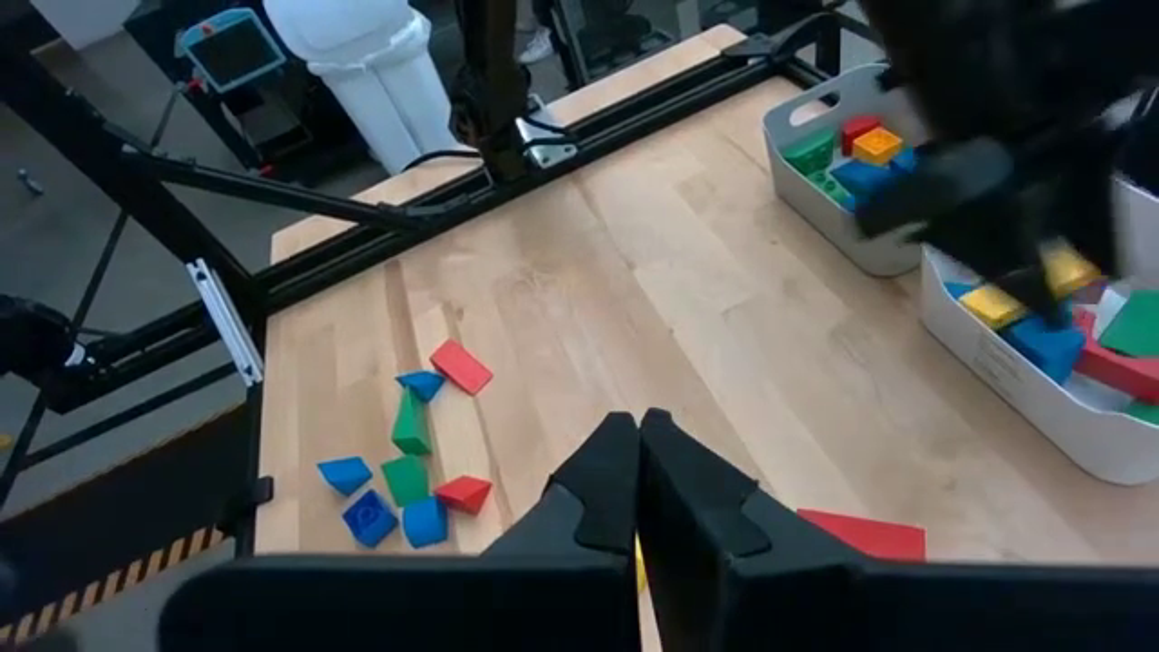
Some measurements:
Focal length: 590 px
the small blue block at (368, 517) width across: 35 mm
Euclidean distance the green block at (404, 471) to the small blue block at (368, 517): 45 mm
